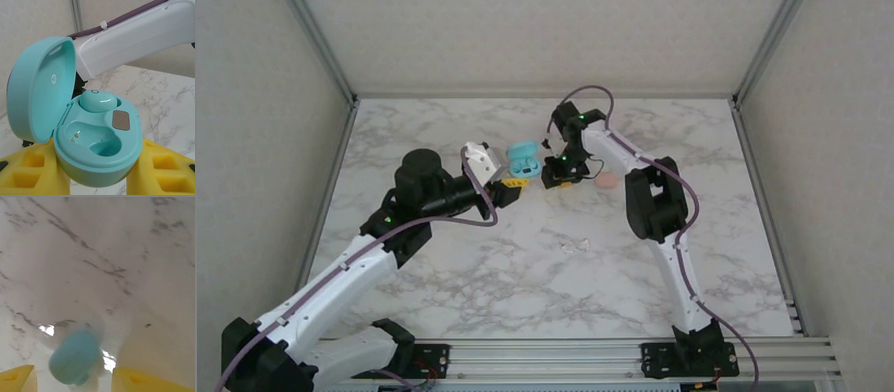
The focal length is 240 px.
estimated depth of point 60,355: 3.6in
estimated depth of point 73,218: 3.2in
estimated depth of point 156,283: 3.2in
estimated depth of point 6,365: 4.4in
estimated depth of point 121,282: 3.3in
